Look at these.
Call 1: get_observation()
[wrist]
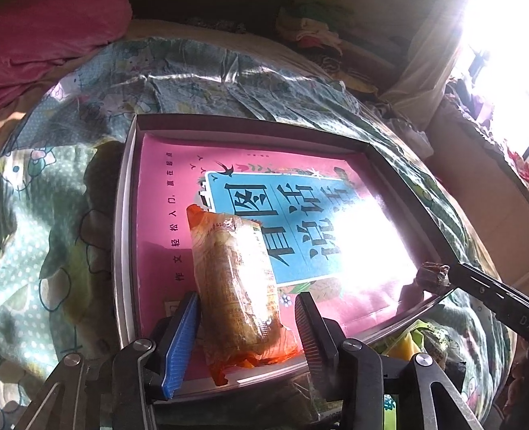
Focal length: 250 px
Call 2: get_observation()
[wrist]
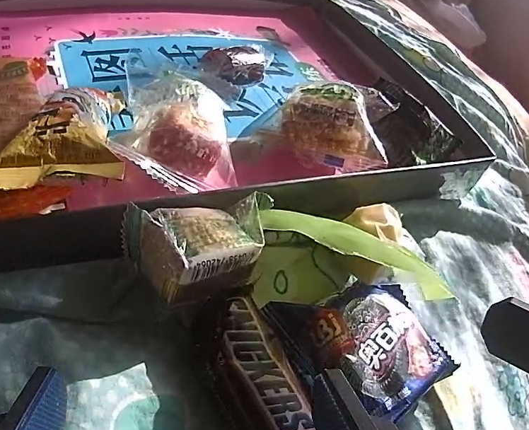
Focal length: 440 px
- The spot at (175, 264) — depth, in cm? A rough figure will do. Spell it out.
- twelve centimetres
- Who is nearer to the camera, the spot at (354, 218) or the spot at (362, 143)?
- the spot at (354, 218)
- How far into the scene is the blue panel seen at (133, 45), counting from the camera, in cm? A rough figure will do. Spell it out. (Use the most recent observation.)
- twenty-six centimetres
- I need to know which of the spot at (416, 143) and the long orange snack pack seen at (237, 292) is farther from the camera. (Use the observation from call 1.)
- the spot at (416, 143)
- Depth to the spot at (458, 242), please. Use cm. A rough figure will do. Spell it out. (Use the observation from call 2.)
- twenty-four centimetres
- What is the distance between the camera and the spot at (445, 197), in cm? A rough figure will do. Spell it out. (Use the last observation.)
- twenty-six centimetres
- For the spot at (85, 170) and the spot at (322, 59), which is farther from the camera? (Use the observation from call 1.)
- the spot at (322, 59)
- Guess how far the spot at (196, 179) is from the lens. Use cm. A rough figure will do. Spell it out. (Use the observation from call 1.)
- twenty centimetres
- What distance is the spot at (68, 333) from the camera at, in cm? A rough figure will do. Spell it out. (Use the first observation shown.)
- nine centimetres
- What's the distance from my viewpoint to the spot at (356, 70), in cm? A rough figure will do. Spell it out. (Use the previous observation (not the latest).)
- one hundred forty-six centimetres
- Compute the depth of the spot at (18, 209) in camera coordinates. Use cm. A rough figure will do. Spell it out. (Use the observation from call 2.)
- thirteen centimetres
